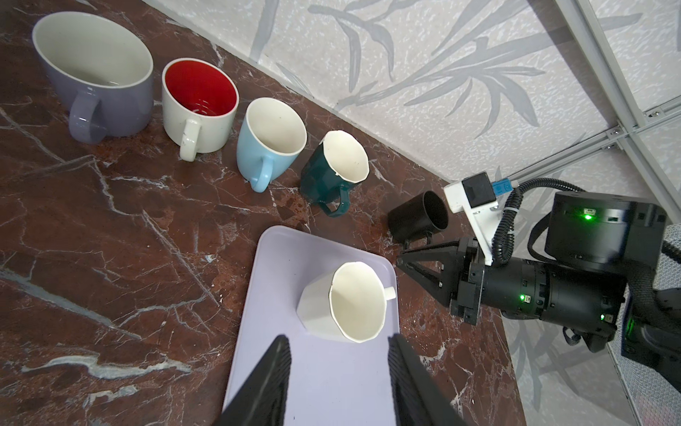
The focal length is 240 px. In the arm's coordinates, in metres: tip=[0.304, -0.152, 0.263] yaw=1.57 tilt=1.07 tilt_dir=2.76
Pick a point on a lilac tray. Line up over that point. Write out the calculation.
Lilac tray: pixel (280, 265)
Spot straight below the gripper: (214, 349)
Error right in the image ≈ 0.067 m
Error up in the image ≈ 0.102 m
Image right, in the arm's axes = (cos(yaw), sin(yaw)) = (cos(1.57), sin(1.57)) = (0.001, 1.000)
Image up, in the arm's axes = (-sin(yaw), cos(yaw)) = (-1.000, 0.001)
Move = error right × image right + error up × image up = 0.067 × (0.001, 1.000) + 0.102 × (-1.000, 0.001) = (-0.102, 0.067) m
Target = tip + move = (0.304, -0.152) + (-0.102, 0.067) = (0.202, -0.085) m
Distance to move = √((-0.102)² + 0.067²) = 0.122 m
Lined up to begin with (within 0.02 m)? 0.122 ≥ 0.02, so no
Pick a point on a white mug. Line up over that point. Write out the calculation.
White mug: pixel (343, 302)
Spot straight below the gripper: (214, 349)
Error right in the image ≈ 0.139 m
Error up in the image ≈ 0.051 m
Image right, in the arm's axes = (cos(yaw), sin(yaw)) = (cos(1.57), sin(1.57)) = (0.001, 1.000)
Image up, in the arm's axes = (-sin(yaw), cos(yaw)) = (-1.000, 0.001)
Move = error right × image right + error up × image up = 0.139 × (0.001, 1.000) + 0.051 × (-1.000, 0.001) = (-0.051, 0.139) m
Target = tip + move = (0.304, -0.152) + (-0.051, 0.139) = (0.253, -0.013) m
Distance to move = √((-0.051)² + 0.139²) = 0.148 m
Lined up to begin with (within 0.02 m)? 0.148 ≥ 0.02, so no
